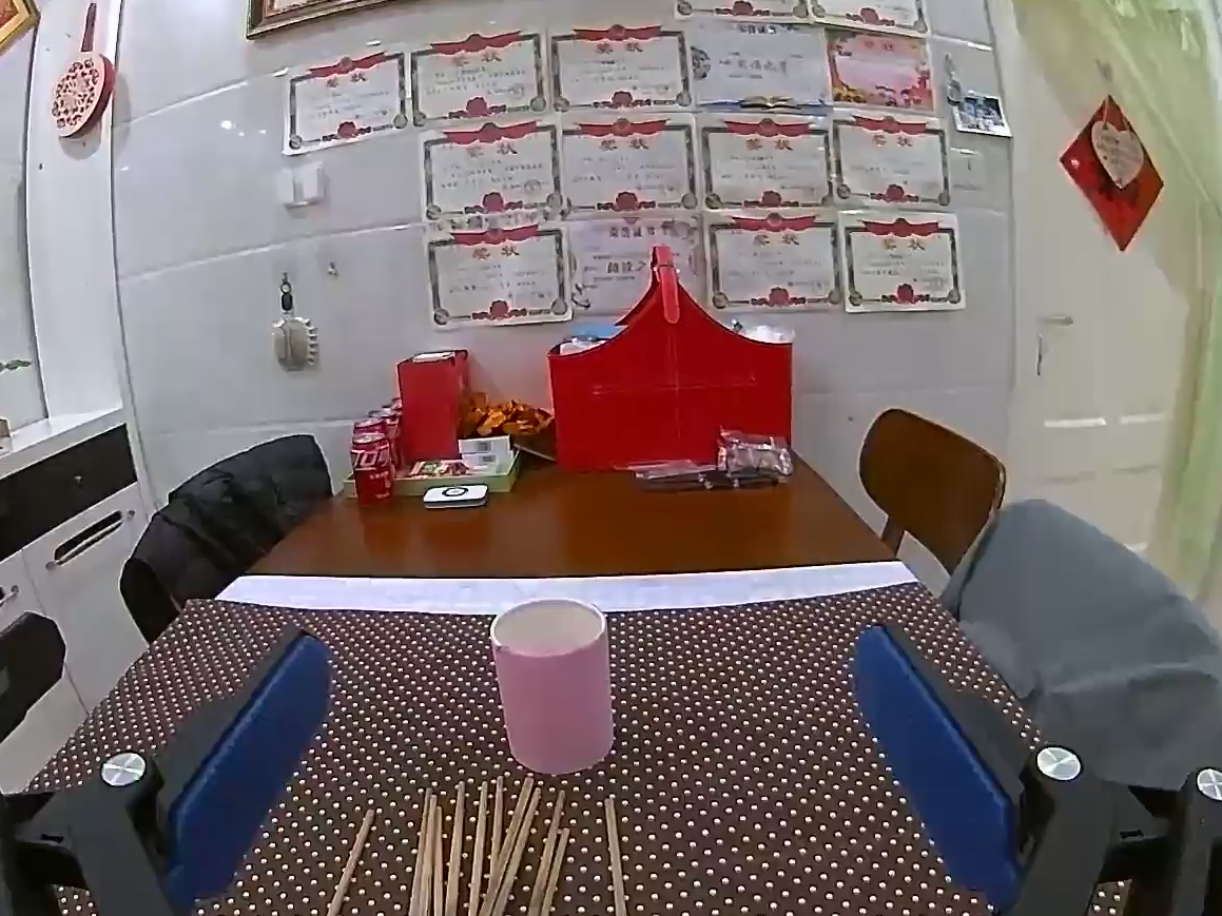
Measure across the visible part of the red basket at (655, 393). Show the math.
Real size ≈ 41.1 cm
Opposite edges: (548, 363), (791, 348)
Size in pixels = sqrt((791 - 548)^2 + (363 - 348)^2) = 243 px
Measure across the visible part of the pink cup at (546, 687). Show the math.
Real size ≈ 7.6 cm
Opposite edges: (500, 693), (609, 680)
Size in pixels = sqrt((609 - 500)^2 + (693 - 680)^2) = 110 px
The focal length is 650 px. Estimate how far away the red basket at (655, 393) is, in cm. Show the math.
Depth = focal length * real size / size in pixels = 650 * 41.1 / 243 = 109.9 cm
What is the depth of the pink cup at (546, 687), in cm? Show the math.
Depth = focal length * real size / size in pixels = 650 * 7.6 / 110 = 44.9 cm
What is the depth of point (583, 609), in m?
0.460
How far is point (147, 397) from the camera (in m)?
1.321
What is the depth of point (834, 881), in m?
0.308
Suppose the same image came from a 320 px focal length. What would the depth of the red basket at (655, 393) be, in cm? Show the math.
Depth = focal length * real size / size in pixels = 320 * 41.1 / 243 = 54.1 cm
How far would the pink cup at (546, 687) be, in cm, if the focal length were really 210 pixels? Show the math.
Depth = focal length * real size / size in pixels = 210 * 7.6 / 110 = 14.5 cm
